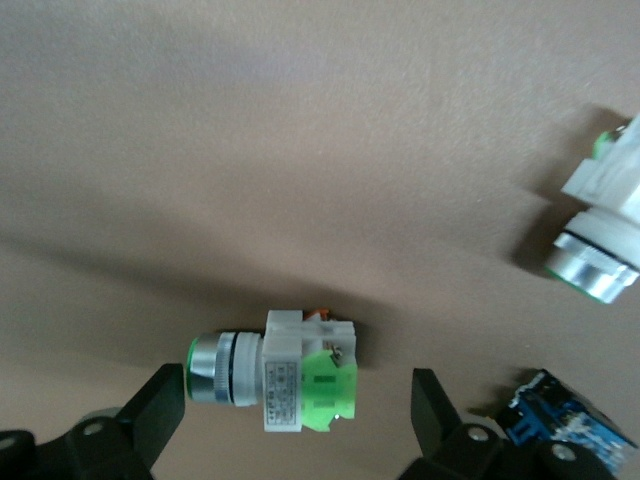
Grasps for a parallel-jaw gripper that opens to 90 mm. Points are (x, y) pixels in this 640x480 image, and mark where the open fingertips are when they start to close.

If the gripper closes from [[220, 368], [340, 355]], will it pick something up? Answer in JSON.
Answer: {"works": false, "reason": "too_narrow"}

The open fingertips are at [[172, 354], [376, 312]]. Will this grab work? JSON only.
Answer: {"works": true}

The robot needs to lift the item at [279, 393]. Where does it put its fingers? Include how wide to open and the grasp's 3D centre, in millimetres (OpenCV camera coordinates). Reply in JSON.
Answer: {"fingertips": [[257, 427], [335, 261]], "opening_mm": 87, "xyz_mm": [-12, 44, 158]}

